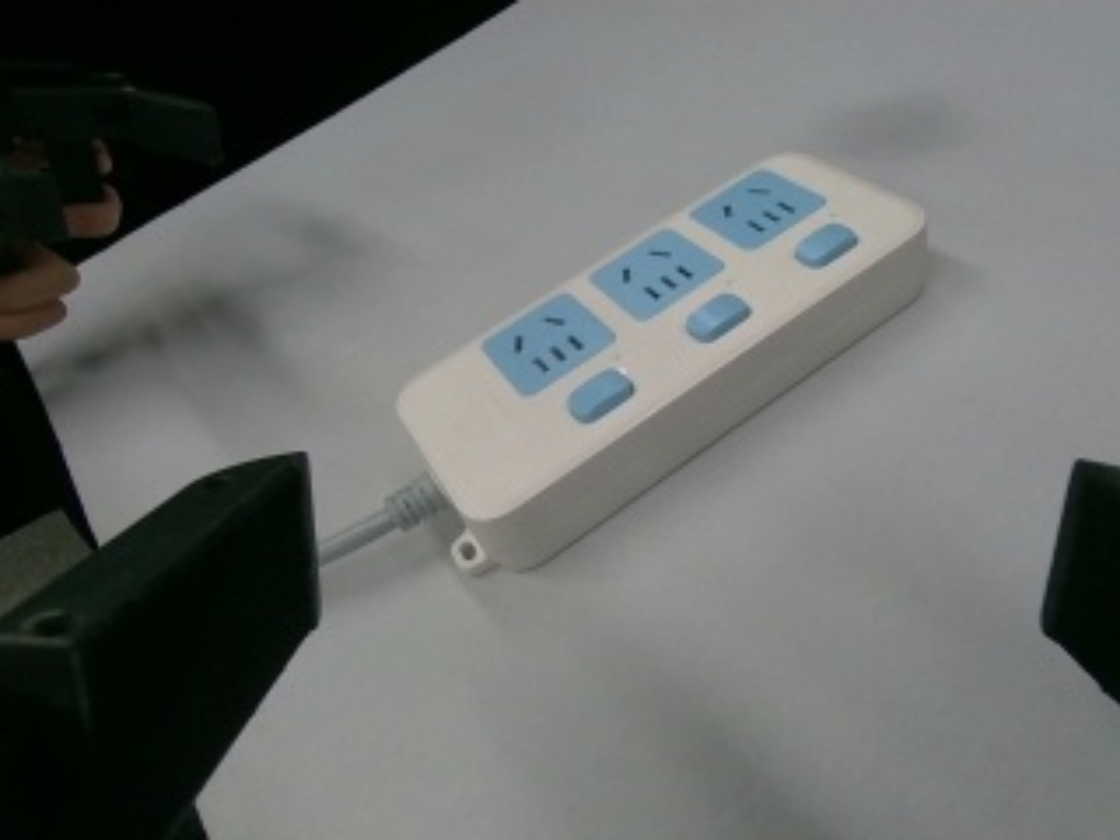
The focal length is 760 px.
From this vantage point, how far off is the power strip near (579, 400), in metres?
0.215
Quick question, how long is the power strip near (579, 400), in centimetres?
16.3
